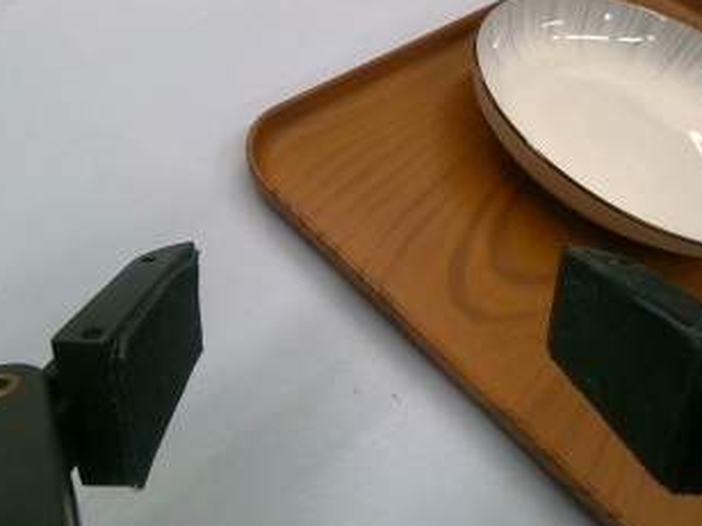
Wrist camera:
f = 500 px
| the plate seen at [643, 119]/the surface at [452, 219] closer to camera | the surface at [452, 219] |
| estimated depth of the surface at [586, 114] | 27.2 centimeters |
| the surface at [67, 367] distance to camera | 6.5 centimeters |
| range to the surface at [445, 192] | 22.4 centimeters |
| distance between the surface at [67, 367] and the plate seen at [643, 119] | 30.7 centimeters |
